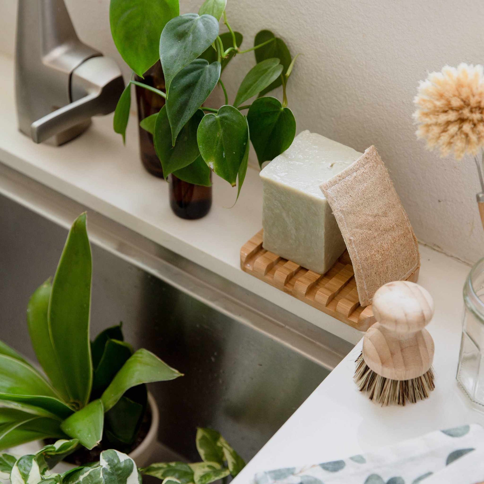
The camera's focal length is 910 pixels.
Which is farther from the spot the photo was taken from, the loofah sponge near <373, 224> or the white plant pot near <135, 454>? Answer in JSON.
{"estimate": "white plant pot"}

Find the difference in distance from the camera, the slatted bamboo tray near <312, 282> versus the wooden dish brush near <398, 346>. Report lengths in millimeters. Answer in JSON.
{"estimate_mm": 127}

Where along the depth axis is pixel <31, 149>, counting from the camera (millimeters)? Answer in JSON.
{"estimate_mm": 870}

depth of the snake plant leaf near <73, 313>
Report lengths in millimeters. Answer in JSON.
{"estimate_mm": 740}

